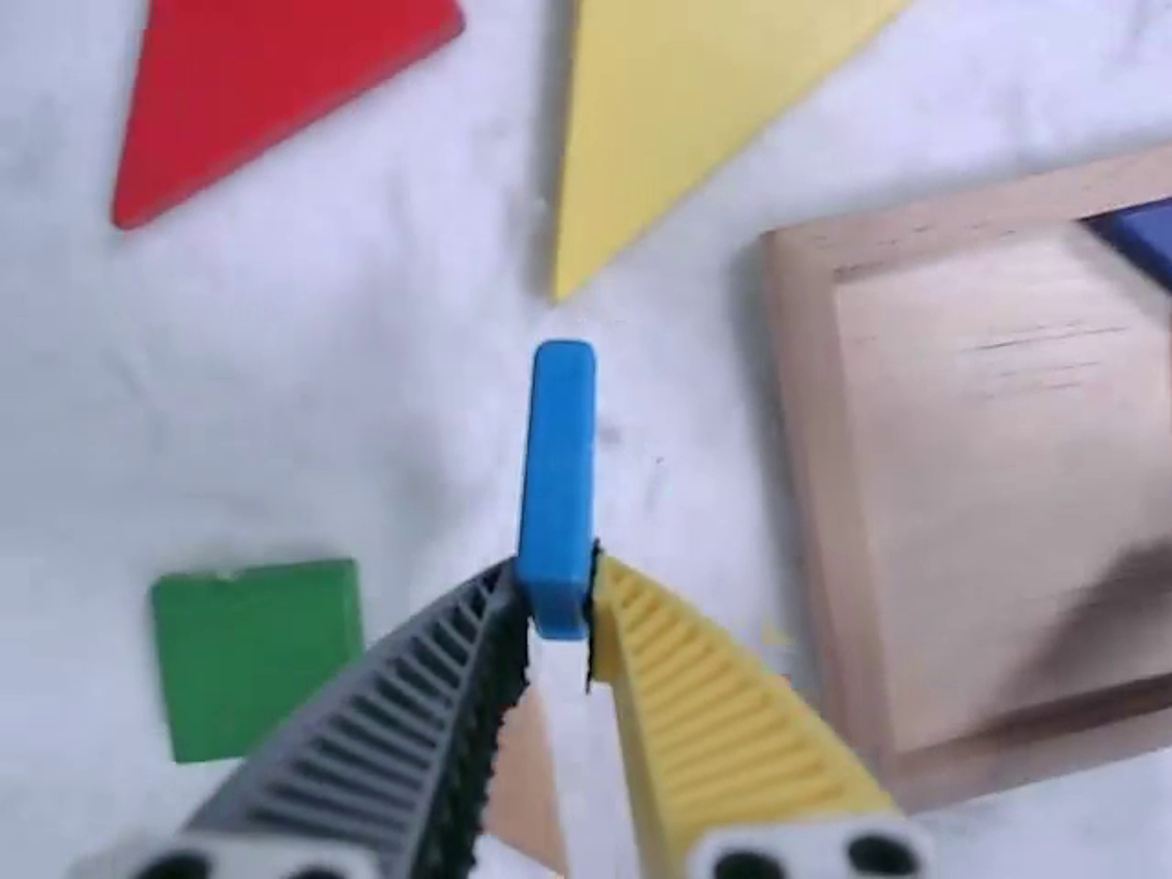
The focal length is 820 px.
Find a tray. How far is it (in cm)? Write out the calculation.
Position in the image: (803, 458)
Endpoints: (963, 194), (1049, 775)
Apparent size = sqrt((1049 - 963)^2 + (775 - 194)^2) = 587 px
True size: about 11.8 cm
Depth = focal length * true size / apparent size = 820 * 11.8 / 587 = 16.5 cm
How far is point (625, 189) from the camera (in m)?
0.141
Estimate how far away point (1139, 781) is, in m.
0.178
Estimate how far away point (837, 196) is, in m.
0.153
